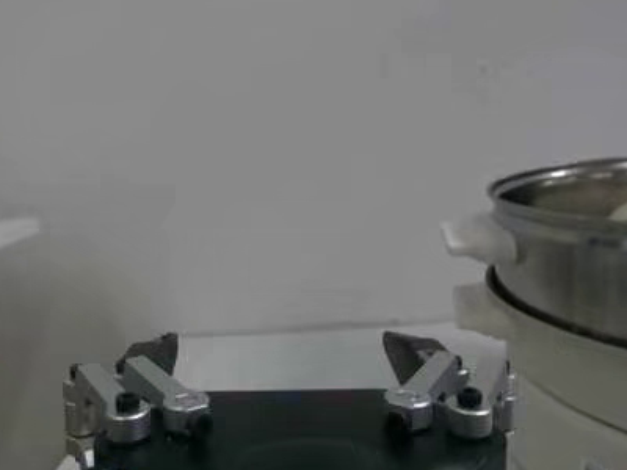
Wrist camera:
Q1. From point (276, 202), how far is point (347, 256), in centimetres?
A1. 12.1cm

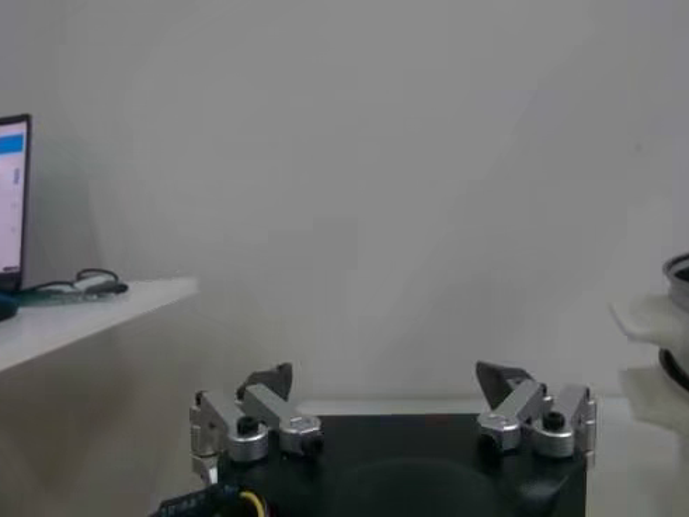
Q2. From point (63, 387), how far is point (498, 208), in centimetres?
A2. 79.2cm

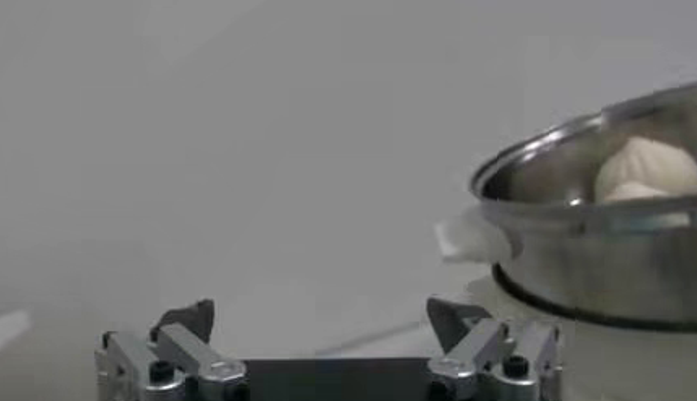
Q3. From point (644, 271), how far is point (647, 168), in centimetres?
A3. 18.7cm

